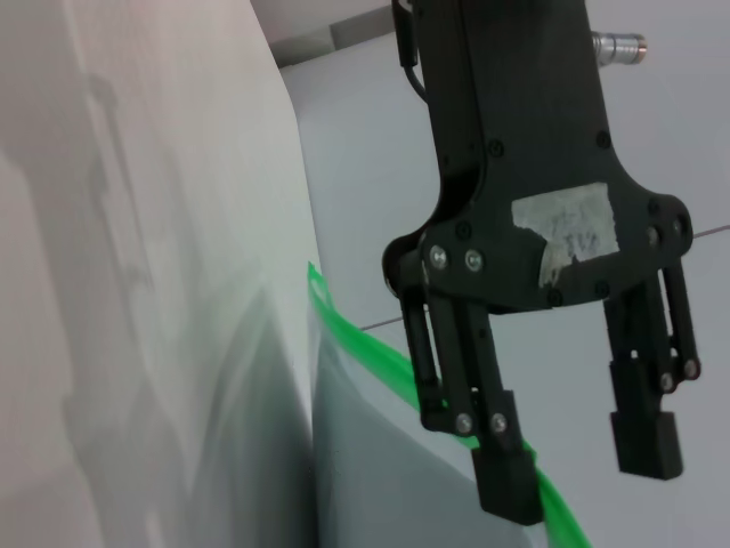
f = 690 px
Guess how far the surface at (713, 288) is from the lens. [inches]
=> 22.7 inches
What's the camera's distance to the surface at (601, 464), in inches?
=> 21.3 inches
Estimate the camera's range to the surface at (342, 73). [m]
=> 0.822 metres
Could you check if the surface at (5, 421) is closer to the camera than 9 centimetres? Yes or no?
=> no
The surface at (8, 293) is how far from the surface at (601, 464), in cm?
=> 48.0 centimetres
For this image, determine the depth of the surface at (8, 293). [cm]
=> 16.6 centimetres
